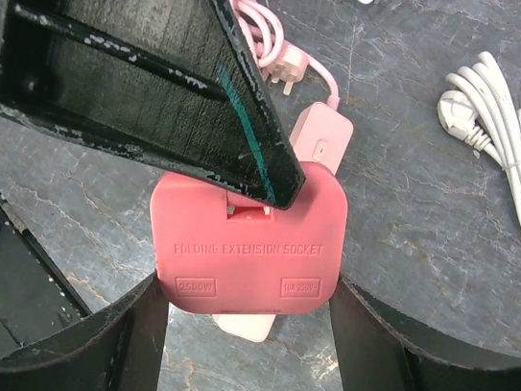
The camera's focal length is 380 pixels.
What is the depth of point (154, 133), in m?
0.100
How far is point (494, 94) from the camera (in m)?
0.290
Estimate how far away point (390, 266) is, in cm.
32.1
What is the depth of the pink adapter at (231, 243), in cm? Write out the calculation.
Actual span ≈ 6.3 cm
Endpoints: (154, 249), (344, 235)
Span in the image = √((344 - 154)² + (249 - 235)²) = 191 px
Distance from the camera = focal length · actual span / span in the image = 380 · 6.3 / 191 = 12.5 cm
